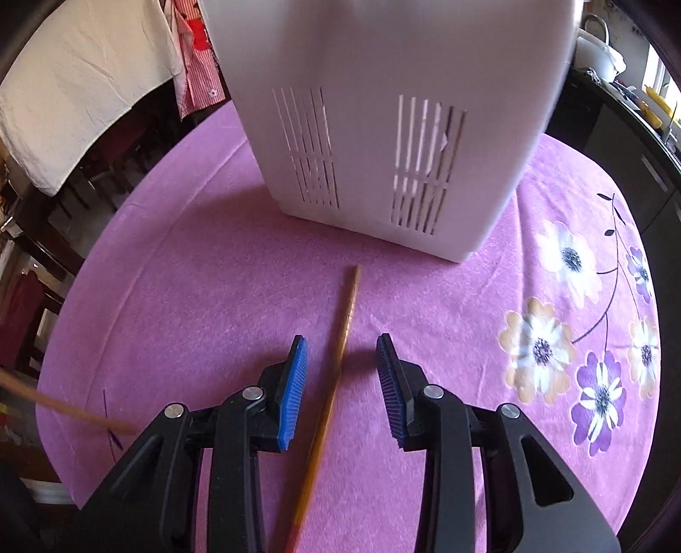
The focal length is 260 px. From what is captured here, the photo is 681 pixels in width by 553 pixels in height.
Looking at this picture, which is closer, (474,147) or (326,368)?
(474,147)

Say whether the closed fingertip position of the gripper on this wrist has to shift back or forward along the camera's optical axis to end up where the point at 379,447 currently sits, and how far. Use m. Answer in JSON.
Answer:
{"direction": "back", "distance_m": 0.023}

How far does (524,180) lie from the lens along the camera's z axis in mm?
180

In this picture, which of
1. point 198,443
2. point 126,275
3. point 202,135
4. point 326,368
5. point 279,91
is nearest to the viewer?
point 198,443

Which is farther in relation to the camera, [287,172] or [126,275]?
[126,275]

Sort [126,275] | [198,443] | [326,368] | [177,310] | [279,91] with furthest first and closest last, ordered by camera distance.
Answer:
[126,275] > [177,310] > [326,368] > [279,91] > [198,443]

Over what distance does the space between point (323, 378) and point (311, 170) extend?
0.347 ft

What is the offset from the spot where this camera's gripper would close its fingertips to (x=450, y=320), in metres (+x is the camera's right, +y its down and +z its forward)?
(0.060, -0.015, 0.003)

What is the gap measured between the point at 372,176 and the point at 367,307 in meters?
0.07

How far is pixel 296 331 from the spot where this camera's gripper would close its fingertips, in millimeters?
27

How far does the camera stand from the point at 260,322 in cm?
14.2

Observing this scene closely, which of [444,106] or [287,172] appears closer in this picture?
[444,106]

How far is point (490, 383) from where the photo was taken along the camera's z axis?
11.3 centimetres

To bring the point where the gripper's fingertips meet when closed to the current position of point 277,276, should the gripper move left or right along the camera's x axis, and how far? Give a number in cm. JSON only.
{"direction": "left", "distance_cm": 3.7}

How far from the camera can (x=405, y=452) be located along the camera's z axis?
0.339 feet

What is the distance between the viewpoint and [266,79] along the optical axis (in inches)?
3.23

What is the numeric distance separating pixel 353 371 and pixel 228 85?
6.02 inches

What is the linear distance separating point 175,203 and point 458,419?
259 millimetres

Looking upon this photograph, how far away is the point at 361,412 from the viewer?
11.5 centimetres

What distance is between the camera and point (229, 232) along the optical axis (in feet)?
0.58

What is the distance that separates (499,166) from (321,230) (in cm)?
11.5

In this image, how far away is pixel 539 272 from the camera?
13.9cm

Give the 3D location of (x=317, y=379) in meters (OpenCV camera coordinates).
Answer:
(-0.010, 0.050, 0.125)

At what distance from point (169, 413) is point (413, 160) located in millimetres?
129

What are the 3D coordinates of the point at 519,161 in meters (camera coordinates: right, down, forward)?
(0.067, -0.044, 0.073)

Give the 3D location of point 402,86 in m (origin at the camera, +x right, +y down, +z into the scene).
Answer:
(0.022, -0.065, 0.068)

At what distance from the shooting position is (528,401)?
0.342ft
